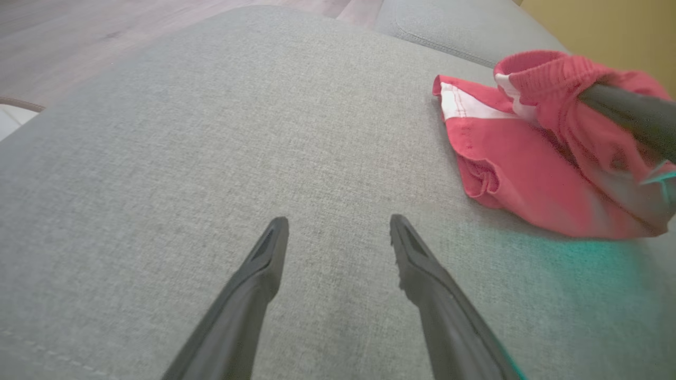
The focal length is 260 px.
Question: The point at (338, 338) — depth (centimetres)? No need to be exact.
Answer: 12 cm from the camera.

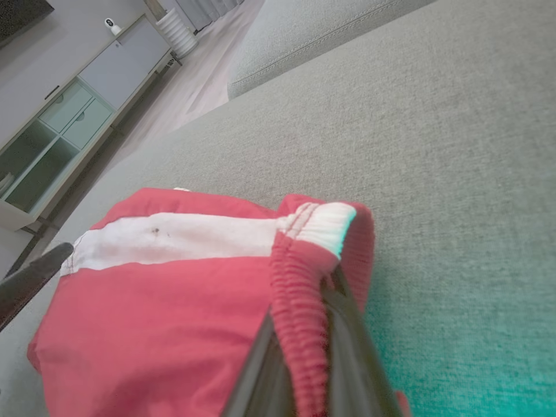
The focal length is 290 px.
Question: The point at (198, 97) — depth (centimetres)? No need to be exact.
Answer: 194 cm from the camera.

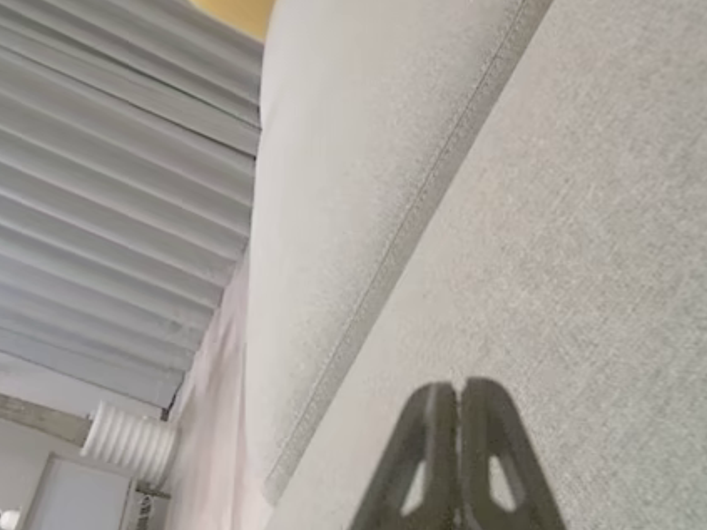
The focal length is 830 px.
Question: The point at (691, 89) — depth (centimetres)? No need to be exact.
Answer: 22 cm from the camera.

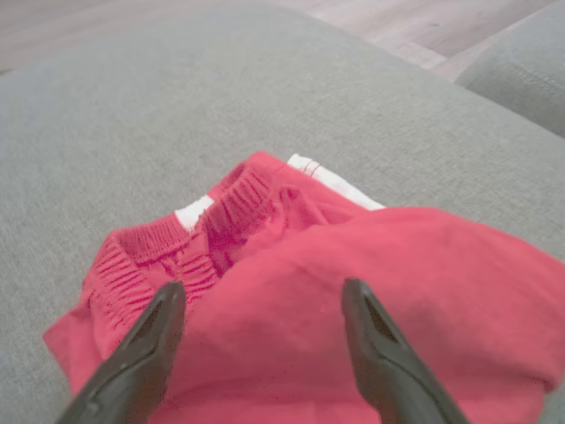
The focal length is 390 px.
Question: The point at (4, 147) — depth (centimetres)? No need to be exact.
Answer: 26 cm from the camera.

